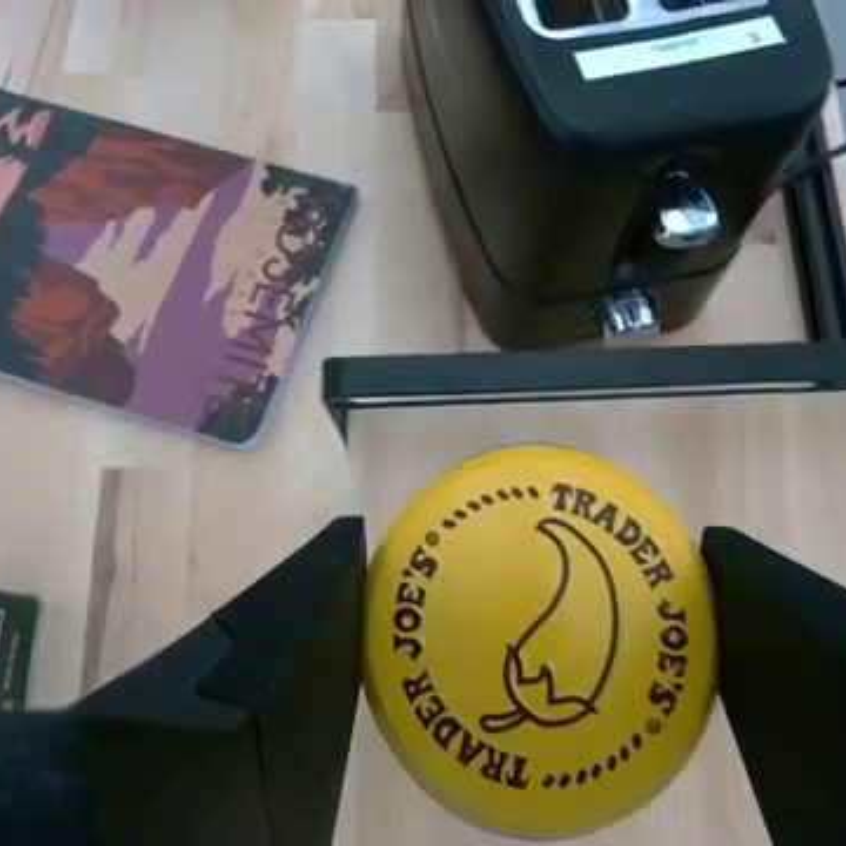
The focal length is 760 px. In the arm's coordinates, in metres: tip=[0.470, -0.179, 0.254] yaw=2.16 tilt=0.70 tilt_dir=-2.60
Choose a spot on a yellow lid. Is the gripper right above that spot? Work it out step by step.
Yellow lid: at (539, 640)
Where the gripper would land: (540, 558)
Error right in the picture ≈ -0.002 m
Error up in the picture ≈ -0.012 m
Picture right, in the arm's axes = (cos(yaw), sin(yaw)) = (cos(2.16), sin(2.16)) = (-0.556, 0.831)
Picture up, in the arm's axes = (-sin(yaw), cos(yaw)) = (-0.831, -0.556)
Move = error right · picture right + error up · picture up = -0.002 · (-0.556, 0.831) + (-0.012) · (-0.831, -0.556) = (0.011, 0.005) m
New position = tip + move = (0.470, -0.179) + (0.011, 0.005) = (0.481, -0.174) m
Length of the move = √(0.011² + 0.005²) = 0.012 m
Lined up (within 0.02 m)? 0.012 < 0.02, so yes
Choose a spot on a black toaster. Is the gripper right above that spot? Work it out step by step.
Black toaster: at (616, 142)
Where the gripper would land: (540, 558)
Error right in the picture ≈ 0.042 m
Error up in the picture ≈ 0.153 m
Picture right, in the arm's axes = (cos(yaw), sin(yaw)) = (cos(2.16), sin(2.16)) = (-0.556, 0.831)
Picture up, in the arm's axes = (-sin(yaw), cos(yaw)) = (-0.831, -0.556)
Move = error right · picture right + error up · picture up = 0.042 · (-0.556, 0.831) + 0.153 · (-0.831, -0.556) = (-0.150, -0.050) m
New position = tip + move = (0.470, -0.179) + (-0.150, -0.050) = (0.320, -0.229) m
Length of the move = √((-0.150)² + (-0.050)²) = 0.158 m
Lined up (within 0.02 m)? 0.158 ≥ 0.02, so no
